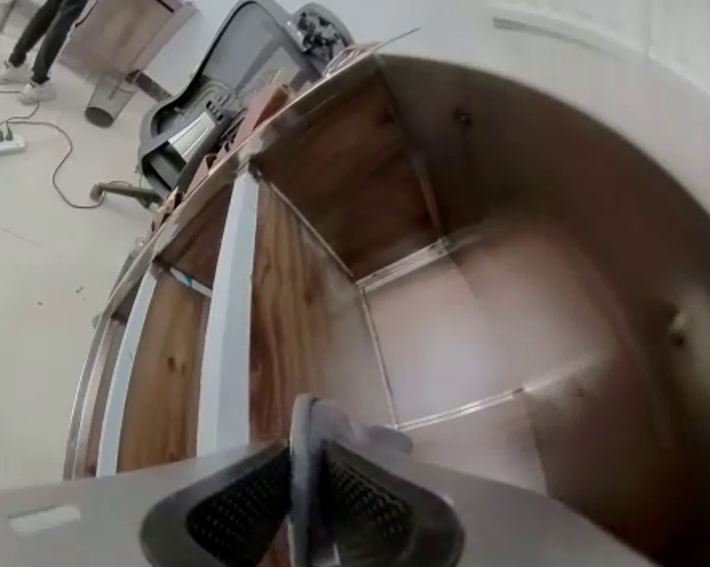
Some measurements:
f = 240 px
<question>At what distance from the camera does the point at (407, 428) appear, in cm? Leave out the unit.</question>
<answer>41.4</answer>
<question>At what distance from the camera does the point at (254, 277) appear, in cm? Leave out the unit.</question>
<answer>23.5</answer>
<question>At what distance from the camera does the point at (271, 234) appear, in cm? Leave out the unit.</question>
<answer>31.4</answer>
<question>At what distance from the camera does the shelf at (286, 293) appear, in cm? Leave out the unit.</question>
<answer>28.5</answer>
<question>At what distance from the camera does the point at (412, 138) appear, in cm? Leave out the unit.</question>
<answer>38.1</answer>
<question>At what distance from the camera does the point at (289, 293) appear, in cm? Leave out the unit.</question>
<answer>29.4</answer>
